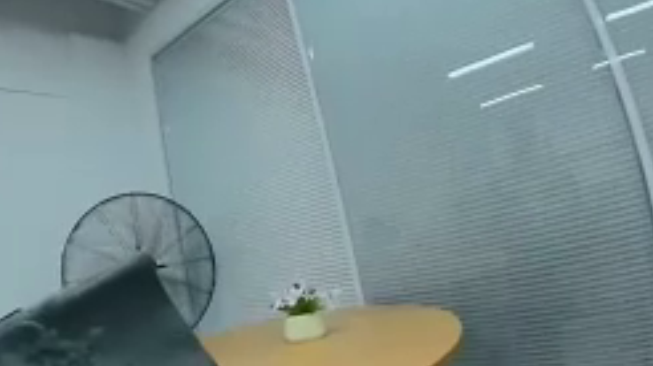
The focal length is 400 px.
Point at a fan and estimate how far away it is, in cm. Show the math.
Location: (123, 226)
Edges: (75, 228), (215, 273)
Size in pixels = √((215 - 75)² + (273 - 228)²) = 147 px
Real size ≈ 75.7 cm
Depth = focal length · real size / size in pixels = 400 · 75.7 / 147 = 206.0 cm
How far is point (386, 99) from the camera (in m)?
1.509
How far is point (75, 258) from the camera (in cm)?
183.0
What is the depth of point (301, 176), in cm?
175.7
